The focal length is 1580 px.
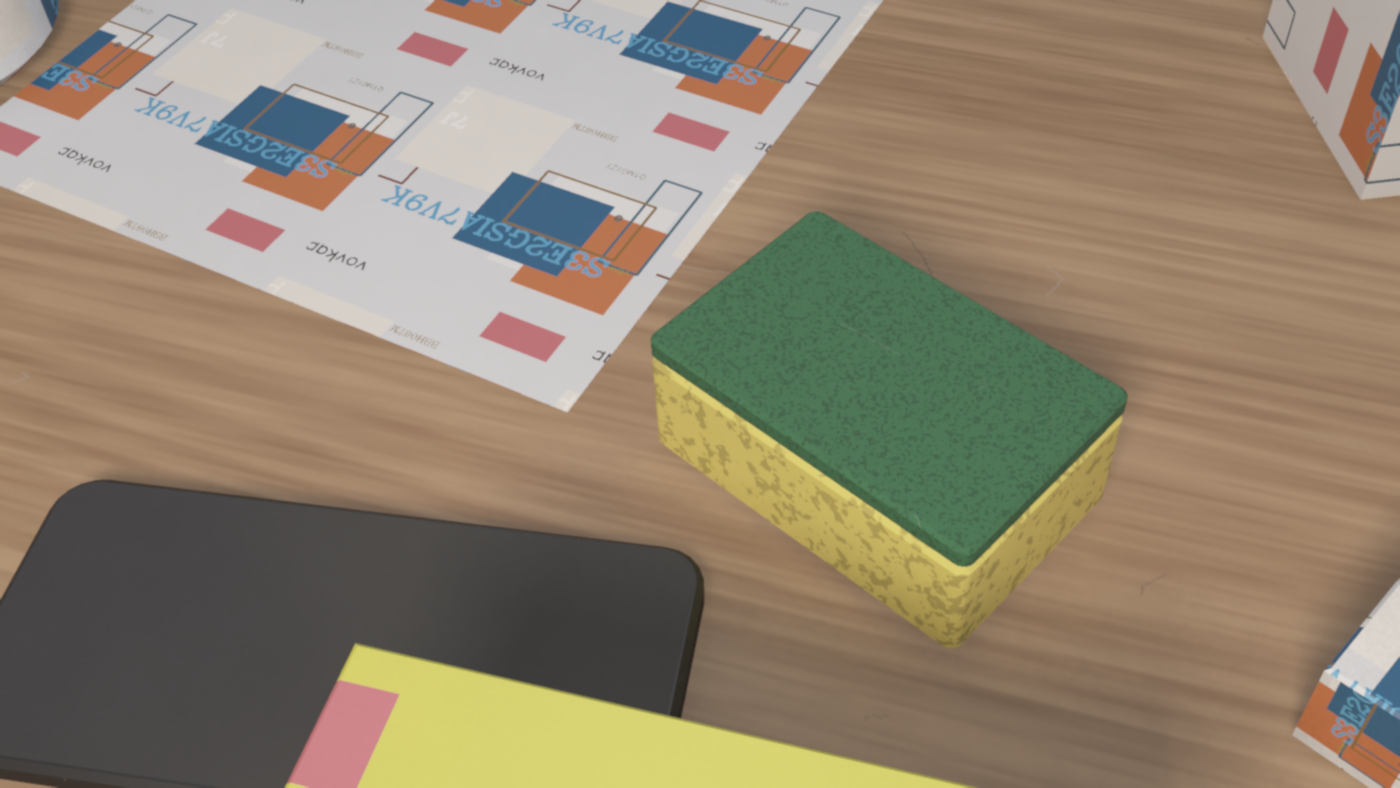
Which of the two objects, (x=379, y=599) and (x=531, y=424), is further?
(x=531, y=424)

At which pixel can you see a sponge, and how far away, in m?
[886,422], 0.325 m

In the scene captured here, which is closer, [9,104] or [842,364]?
[842,364]

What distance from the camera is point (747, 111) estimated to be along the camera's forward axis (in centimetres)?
44.9

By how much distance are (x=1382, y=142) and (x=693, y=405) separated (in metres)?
0.194

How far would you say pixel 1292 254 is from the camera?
40.4 cm

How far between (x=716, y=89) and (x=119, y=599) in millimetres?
219

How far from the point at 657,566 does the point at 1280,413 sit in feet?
0.497

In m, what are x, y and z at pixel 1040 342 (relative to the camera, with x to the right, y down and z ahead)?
(0.073, -0.011, 0.338)

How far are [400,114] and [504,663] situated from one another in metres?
0.194

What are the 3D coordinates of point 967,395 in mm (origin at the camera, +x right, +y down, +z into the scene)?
(56, 0, 329)

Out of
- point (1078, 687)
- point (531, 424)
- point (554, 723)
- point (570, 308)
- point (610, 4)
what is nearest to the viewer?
point (554, 723)

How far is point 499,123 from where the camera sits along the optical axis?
45.0 centimetres

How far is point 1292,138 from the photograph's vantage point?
43.4cm

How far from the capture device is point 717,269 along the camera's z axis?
40.8 centimetres

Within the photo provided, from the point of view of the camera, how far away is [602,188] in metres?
0.430

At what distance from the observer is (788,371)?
335mm

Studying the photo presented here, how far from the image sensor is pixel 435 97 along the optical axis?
1.504ft
